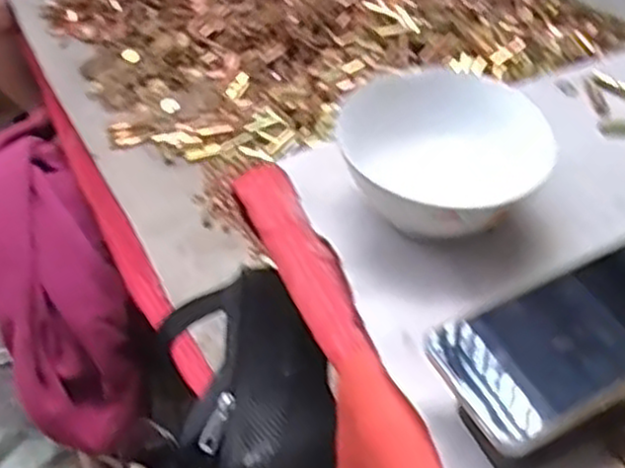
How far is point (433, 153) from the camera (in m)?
0.513
